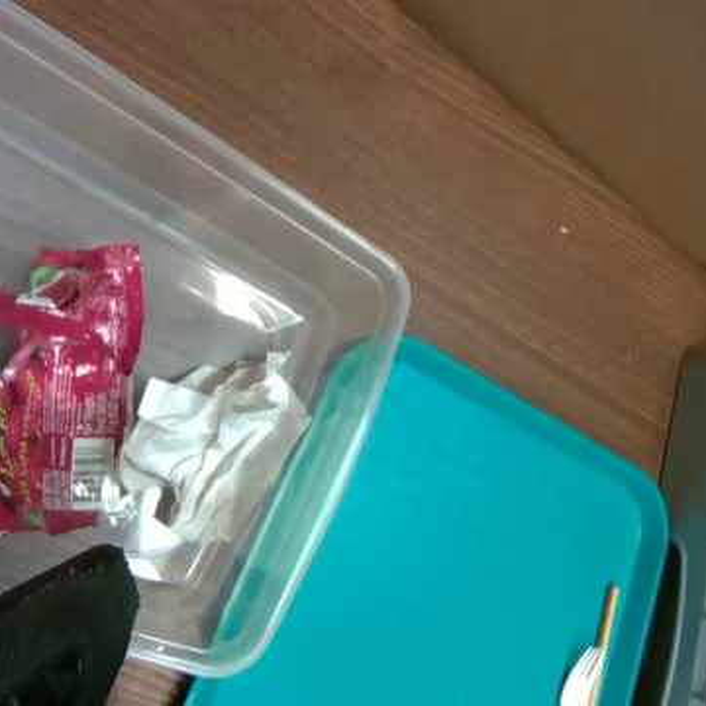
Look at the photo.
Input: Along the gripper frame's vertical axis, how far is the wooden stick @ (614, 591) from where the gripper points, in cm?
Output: down 29.2 cm
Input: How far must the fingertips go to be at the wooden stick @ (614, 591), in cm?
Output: around 42.1 cm
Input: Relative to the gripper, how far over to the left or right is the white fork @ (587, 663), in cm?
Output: right 10.4 cm
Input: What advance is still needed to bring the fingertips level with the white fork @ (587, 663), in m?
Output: around 0.235 m
